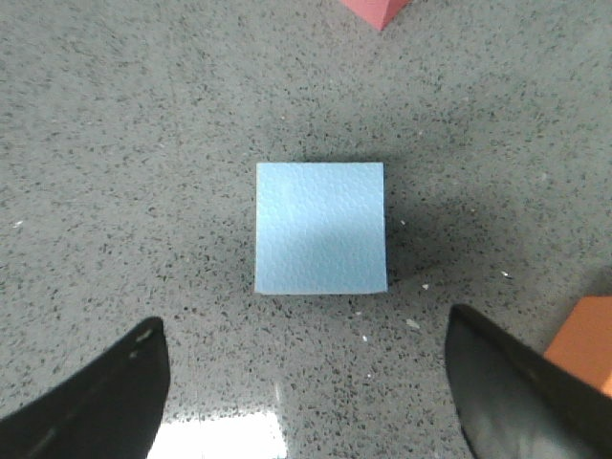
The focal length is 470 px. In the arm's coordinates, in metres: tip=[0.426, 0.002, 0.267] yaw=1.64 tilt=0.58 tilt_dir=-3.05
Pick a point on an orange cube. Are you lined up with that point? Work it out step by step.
Orange cube: pixel (580, 348)
Where the gripper would land: (317, 334)
Gap right in the picture ≈ 0.129 m
Gap up in the picture ≈ -0.008 m
Picture right, in the arm's axes = (cos(yaw), sin(yaw)) = (cos(1.64), sin(1.64)) = (-0.069, 0.998)
Picture up, in the arm's axes = (-sin(yaw), cos(yaw)) = (-0.998, -0.069)
Move = gap right × picture right + gap up × picture up = 0.129 × (-0.069, 0.998) + (-0.008) × (-0.998, -0.069) = (-0.001, 0.129) m
New position = tip + move = (0.426, 0.002) + (-0.001, 0.129) = (0.425, 0.131) m
Distance to move = √((-0.001)² + 0.129²) = 0.129 m
Lined up (within 0.02 m)? 0.129 ≥ 0.02, so no
